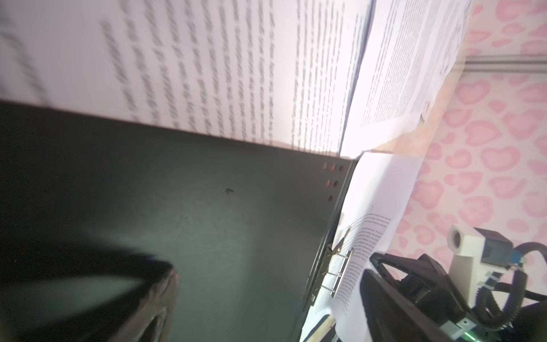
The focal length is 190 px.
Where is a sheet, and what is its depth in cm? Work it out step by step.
Position in the image: (384, 173)
Opposite edges: (336, 323), (391, 154)
Span in pixels = √((391 - 336)² + (323 - 154)²) = 178 px
Physical span ≈ 28.3 cm
Distance = focal length · physical span / span in pixels = 190 · 28.3 / 178 = 30.2 cm
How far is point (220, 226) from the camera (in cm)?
10.0
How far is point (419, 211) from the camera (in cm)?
64.2
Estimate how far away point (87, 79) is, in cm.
5.4
